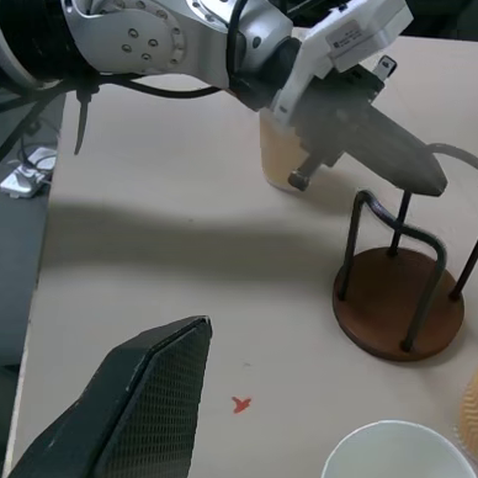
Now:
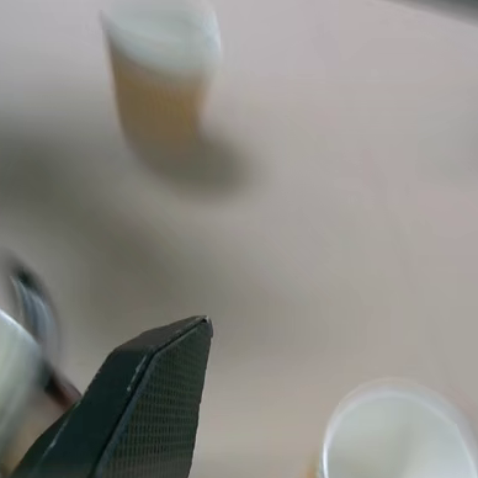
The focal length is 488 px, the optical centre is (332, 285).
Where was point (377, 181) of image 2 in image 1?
[465, 190]
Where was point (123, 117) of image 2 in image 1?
[268, 168]
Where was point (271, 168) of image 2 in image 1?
[380, 191]
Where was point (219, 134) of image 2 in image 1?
[335, 172]
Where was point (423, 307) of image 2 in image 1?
out of view
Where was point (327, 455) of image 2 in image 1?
out of view
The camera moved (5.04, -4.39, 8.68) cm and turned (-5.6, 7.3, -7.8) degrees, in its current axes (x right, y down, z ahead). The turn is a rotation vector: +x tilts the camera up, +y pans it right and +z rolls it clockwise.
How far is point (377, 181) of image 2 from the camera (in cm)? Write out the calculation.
Same point in image 1: (465, 190)
Lens distortion: small
Corrected for the turn = (465, 190) rotated by (5.6, -7.3, 7.8) degrees = (417, 158)
Shift in x = 417 - 377 = 40 px
Pixels from centre = 417 - 332 = 85 px
Depth = (focal length × move right - pixels from centre × move ahead) / shift = (488 × 5.04 - 85 × 8.68) / 40 = (2459.52 - 737.8) / 40 = 1721.72 / 40 = 43.0 cm
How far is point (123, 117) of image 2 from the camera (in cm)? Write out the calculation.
Same point in image 1: (268, 168)
Lens distortion: small
Corrected for the turn = (268, 168) rotated by (5.6, -7.3, 7.8) degrees = (221, 100)
Shift in x = 221 - 123 = 98 px
Pixels from centre = 221 - 332 = -111 px
Depth = (focal length × move right - pixels from centre × move ahead) / shift = (488 × 5.04 - (-111) × 8.68) / 98 = (2459.52 - (-963.48)) / 98 = 3423 / 98 = 34.9 cm
